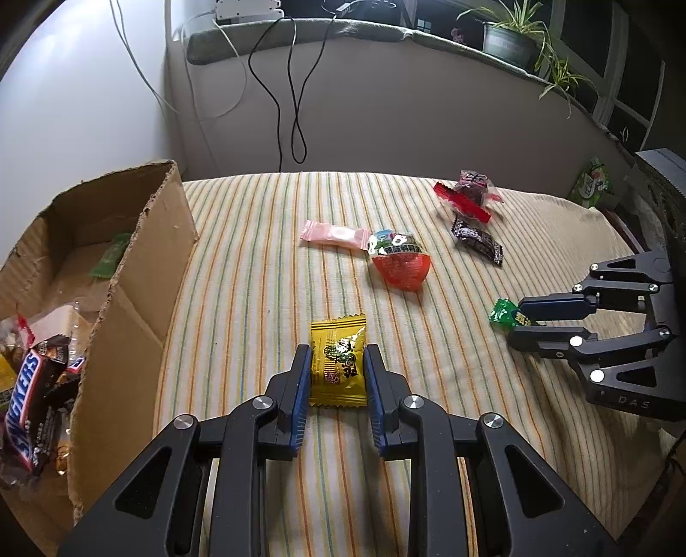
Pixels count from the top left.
* **the flat yellow foil sachet @ 339,364 depth value (metres):** 0.113
* **range offset the striped yellow-and-green cloth @ 240,265 behind point 340,479 (metres):** 0.071
* **the red jelly cup @ 401,263 or the black sachet @ 475,240 nearer camera:** red jelly cup
* **lens-to-point 473,464 distance (metres):** 0.061
* **the open brown cardboard box @ 142,265 camera range (metres):** 0.098
